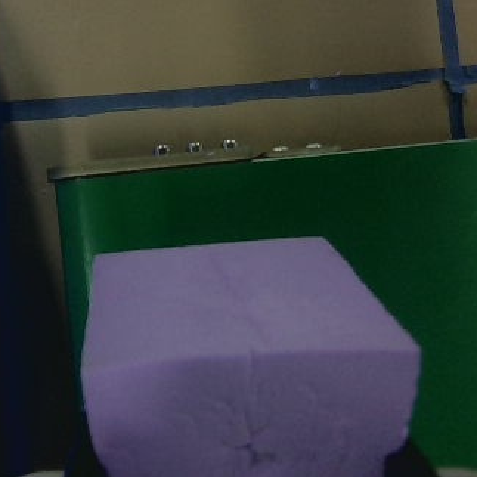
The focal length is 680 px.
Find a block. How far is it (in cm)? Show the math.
Location: (250, 378)
Edge pixels: (83, 389), (415, 389)
Apparent size = 415 - 83 = 332 px
True size ≈ 6.1 cm
Distance = focal length · true size / apparent size = 680 · 6.1 / 332 = 12.5 cm
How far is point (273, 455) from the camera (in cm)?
12.8
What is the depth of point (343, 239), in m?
0.28
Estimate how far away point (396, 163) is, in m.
0.28
